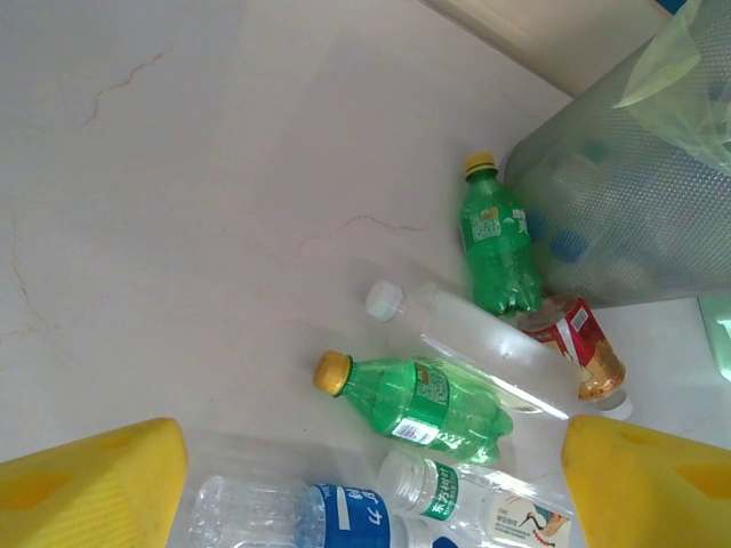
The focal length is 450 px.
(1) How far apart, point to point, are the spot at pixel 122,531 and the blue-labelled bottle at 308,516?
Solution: roughly 24.1cm
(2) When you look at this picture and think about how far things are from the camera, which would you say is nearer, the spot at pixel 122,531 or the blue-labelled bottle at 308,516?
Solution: the spot at pixel 122,531
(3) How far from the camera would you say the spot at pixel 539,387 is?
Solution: roughly 38.2cm
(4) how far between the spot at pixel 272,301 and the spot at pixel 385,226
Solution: roughly 12.9cm
